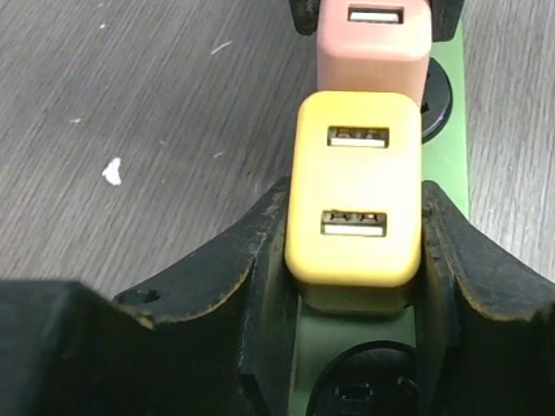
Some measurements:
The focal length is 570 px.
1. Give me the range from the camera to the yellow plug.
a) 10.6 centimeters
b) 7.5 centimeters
a
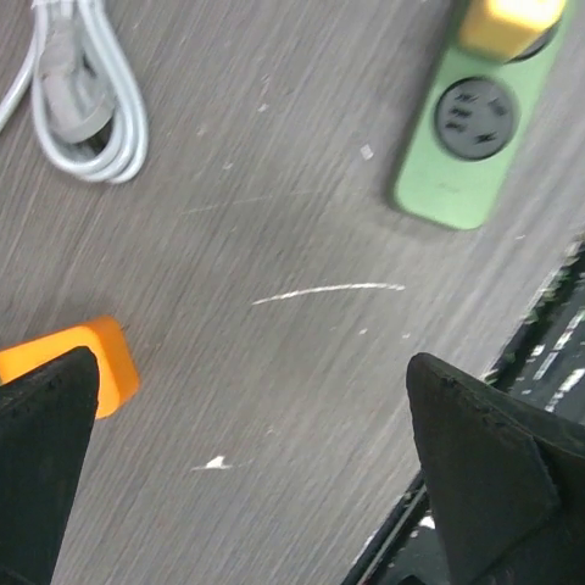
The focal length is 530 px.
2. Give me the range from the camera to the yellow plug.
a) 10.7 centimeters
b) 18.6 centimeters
b
